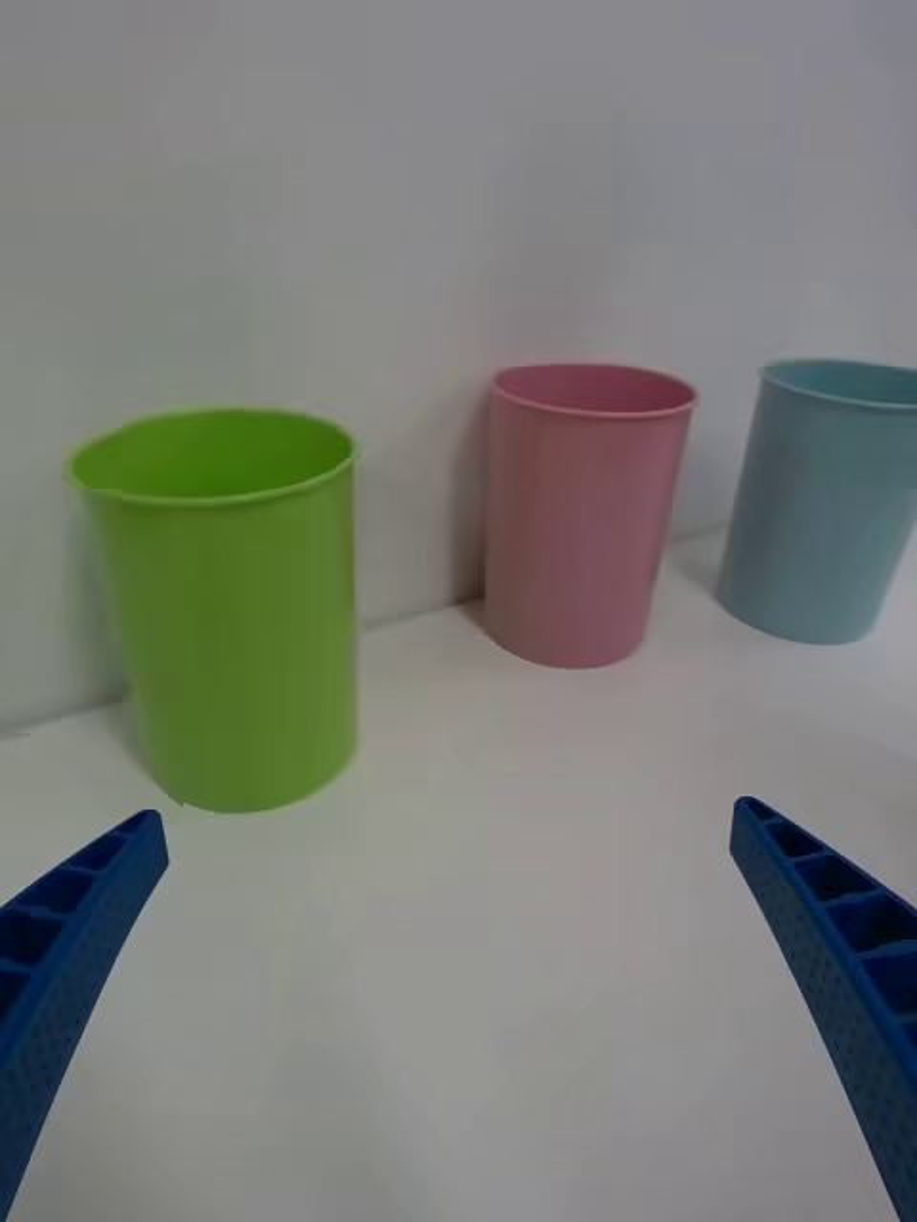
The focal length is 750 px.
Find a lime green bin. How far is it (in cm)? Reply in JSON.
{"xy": [237, 611], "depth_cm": 40.8}
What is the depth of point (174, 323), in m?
0.491
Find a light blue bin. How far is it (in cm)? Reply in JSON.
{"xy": [824, 506], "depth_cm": 61.8}
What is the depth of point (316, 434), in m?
0.490
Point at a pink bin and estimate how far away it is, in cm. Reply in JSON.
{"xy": [575, 526], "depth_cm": 56.5}
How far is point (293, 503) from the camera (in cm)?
39.0
